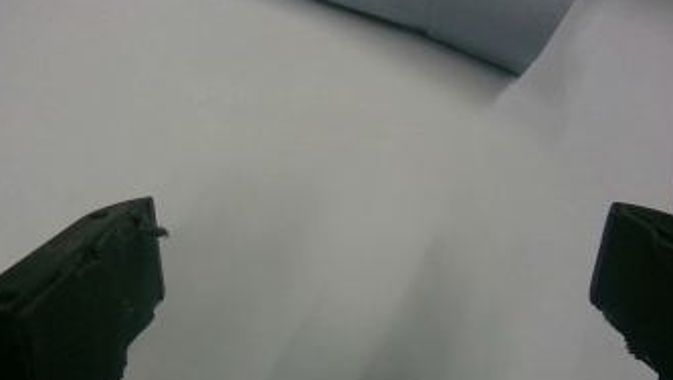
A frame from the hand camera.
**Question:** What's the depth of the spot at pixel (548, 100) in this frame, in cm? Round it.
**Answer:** approximately 22 centimetres

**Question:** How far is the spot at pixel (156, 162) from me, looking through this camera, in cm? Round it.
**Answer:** approximately 18 centimetres

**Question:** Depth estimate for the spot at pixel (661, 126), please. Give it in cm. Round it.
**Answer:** approximately 22 centimetres

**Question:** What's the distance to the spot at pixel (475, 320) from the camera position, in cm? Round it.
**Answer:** approximately 15 centimetres

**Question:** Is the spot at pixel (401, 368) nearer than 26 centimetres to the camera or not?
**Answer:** yep

